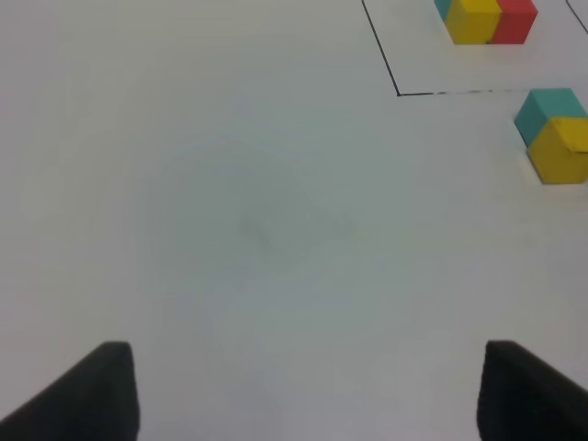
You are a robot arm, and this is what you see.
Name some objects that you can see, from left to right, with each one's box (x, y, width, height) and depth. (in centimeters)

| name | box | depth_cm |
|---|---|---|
| yellow cube | [446, 0, 56, 44] | 55.5 |
| red cube | [492, 0, 45, 44] | 55.3 |
| teal cube | [514, 88, 74, 59] | 47.8 |
| yellow cube | [528, 118, 60, 66] | 44.6 |

